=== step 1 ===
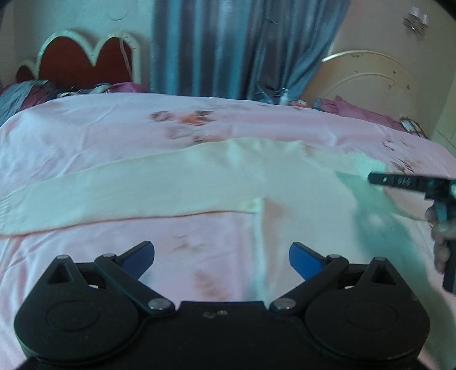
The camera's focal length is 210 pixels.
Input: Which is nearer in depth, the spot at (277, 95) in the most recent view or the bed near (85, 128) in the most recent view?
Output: The bed near (85, 128) in the most recent view.
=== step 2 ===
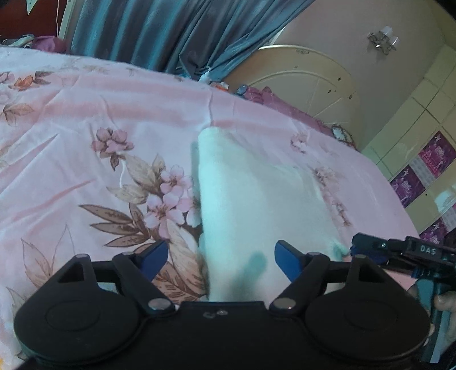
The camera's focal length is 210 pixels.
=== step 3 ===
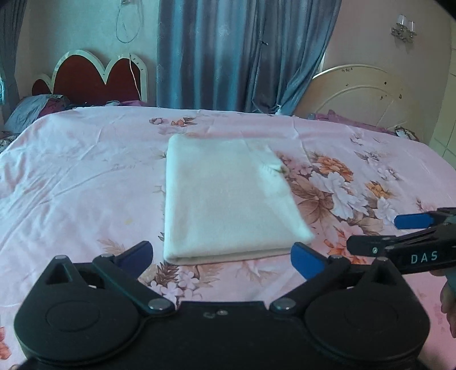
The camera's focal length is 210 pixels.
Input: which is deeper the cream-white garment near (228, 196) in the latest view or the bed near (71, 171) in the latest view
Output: The bed.
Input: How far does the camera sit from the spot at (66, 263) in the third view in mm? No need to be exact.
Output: Around 76 mm.
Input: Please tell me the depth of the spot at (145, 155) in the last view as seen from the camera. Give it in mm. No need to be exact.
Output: Around 401 mm.
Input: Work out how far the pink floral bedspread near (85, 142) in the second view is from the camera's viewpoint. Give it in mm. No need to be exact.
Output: Around 191 mm.
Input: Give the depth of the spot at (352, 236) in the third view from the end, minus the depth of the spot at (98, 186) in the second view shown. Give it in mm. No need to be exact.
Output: 62 mm.
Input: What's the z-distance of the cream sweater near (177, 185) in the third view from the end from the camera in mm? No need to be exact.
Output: Around 269 mm.
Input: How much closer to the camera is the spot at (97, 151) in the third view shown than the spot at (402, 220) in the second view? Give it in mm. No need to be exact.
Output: 165 mm.
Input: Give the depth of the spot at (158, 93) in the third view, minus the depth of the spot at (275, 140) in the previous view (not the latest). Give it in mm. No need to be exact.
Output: 1112 mm.
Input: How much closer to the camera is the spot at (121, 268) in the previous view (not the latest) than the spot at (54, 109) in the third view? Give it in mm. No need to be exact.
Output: 1134 mm.
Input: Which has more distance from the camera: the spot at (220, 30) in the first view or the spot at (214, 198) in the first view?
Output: The spot at (220, 30) in the first view.
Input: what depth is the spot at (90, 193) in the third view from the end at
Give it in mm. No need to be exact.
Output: Around 241 mm.
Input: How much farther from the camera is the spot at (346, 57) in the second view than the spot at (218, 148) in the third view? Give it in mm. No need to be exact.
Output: 951 mm.
